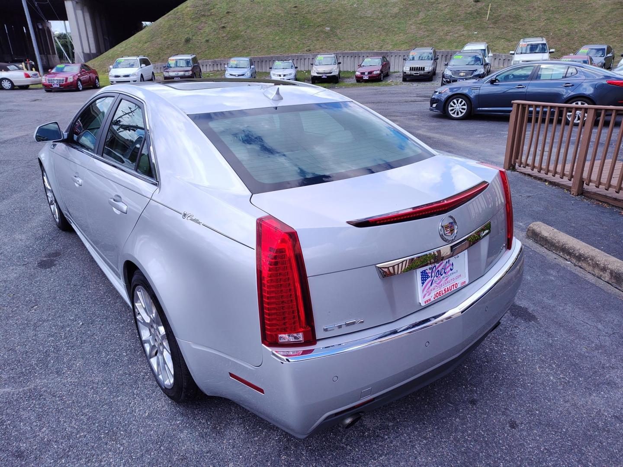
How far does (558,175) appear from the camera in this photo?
6473mm

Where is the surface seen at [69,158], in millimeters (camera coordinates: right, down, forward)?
(-2010, -628, 3729)

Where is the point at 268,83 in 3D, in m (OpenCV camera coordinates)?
(-0.32, -1.10, 3.29)

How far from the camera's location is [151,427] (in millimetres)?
2385

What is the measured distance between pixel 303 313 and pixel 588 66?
42.7ft

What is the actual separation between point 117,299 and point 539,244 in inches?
159

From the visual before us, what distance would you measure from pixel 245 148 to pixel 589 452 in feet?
7.55

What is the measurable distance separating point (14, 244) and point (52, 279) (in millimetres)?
1125

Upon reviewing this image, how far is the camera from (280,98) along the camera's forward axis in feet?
9.48

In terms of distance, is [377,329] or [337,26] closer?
[377,329]

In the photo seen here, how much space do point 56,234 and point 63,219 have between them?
28cm

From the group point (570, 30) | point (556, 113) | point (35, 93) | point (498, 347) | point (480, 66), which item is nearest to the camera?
point (498, 347)

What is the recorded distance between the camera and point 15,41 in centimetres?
6819

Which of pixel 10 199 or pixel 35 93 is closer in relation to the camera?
pixel 10 199

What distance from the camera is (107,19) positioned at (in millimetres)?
56562

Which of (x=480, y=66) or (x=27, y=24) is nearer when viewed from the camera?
(x=480, y=66)

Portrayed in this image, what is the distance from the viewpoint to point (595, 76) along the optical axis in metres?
11.2

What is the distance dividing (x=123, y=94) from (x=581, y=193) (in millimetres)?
5621

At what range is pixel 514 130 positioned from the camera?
6898 millimetres

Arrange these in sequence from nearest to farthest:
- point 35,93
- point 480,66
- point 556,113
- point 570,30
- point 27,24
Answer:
1. point 556,113
2. point 480,66
3. point 35,93
4. point 570,30
5. point 27,24

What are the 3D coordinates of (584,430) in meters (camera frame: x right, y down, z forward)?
(1.42, 1.03, 2.33)

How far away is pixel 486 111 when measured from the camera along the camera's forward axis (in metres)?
12.3

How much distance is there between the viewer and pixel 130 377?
9.12 ft
